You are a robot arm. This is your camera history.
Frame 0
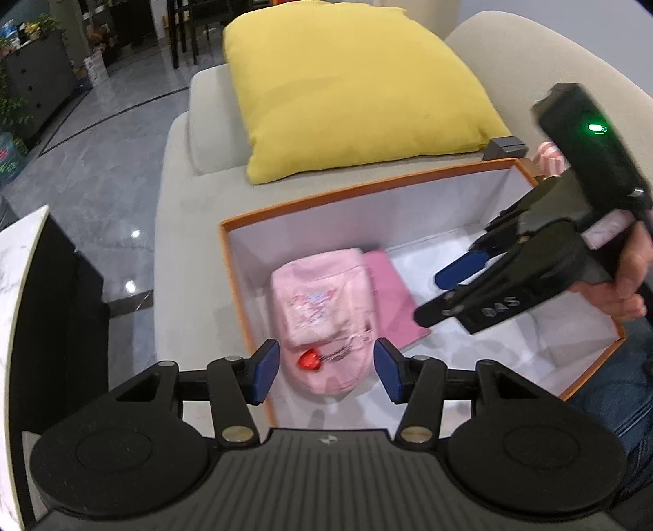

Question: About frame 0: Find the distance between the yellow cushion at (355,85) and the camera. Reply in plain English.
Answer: Close to 34.6 centimeters.

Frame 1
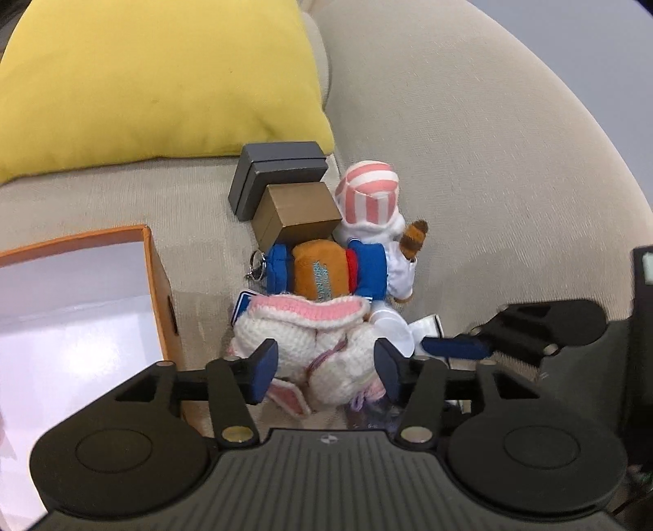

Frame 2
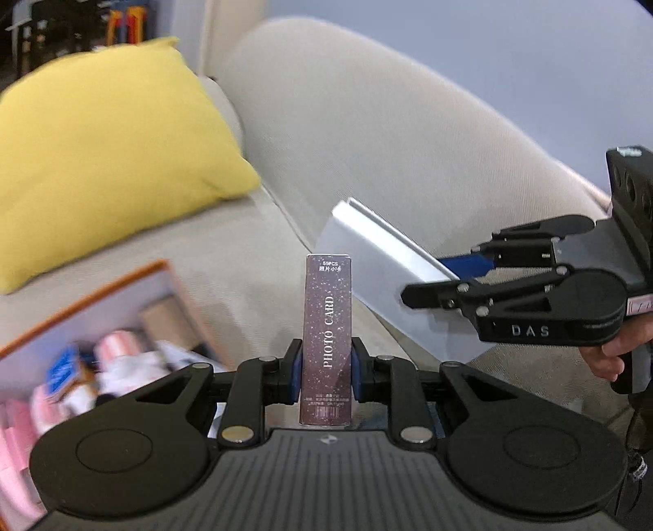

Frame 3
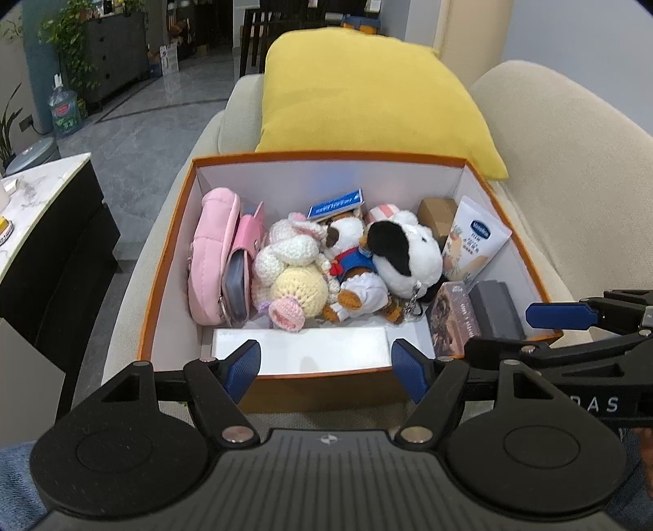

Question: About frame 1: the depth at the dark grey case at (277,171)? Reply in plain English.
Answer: About 23.0 centimeters from the camera.

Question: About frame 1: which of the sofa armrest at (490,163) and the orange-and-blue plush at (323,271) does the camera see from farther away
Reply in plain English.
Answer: Farther: the sofa armrest

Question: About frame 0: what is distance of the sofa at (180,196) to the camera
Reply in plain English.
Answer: 42.1 centimeters or so.

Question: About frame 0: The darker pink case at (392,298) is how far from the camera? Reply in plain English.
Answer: It's about 27.4 centimeters away.

